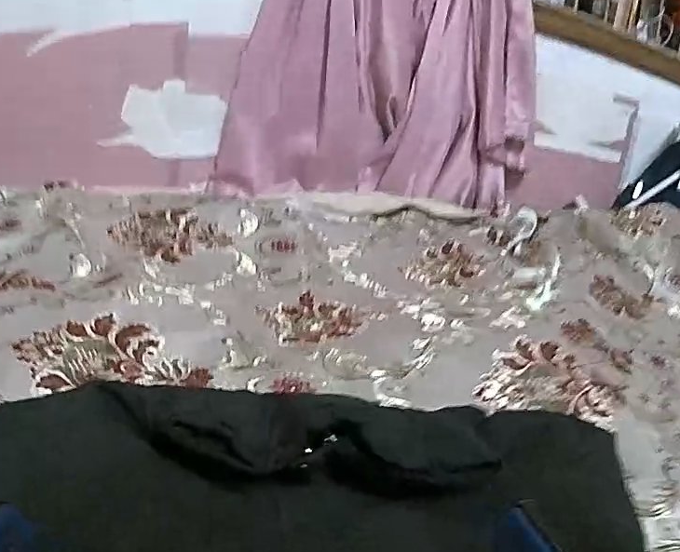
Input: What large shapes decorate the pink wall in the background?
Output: White irregular shapes
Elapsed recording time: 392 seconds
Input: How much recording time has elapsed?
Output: 392 seconds
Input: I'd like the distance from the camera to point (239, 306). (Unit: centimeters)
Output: 68.8 cm, roughly.
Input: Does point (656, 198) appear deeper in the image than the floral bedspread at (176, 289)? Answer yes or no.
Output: Yes.
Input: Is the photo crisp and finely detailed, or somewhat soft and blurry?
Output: It is somewhat soft and blurry, with fine details smeared.
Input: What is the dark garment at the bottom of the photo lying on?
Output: A shiny floral fabric cover
